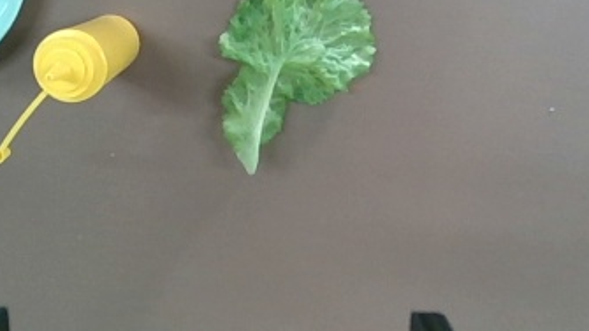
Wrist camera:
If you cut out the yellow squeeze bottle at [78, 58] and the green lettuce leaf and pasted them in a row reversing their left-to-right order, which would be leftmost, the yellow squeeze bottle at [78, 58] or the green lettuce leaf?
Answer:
the green lettuce leaf
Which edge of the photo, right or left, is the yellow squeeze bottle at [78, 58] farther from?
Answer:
right
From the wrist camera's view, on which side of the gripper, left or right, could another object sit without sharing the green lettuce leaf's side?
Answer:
left
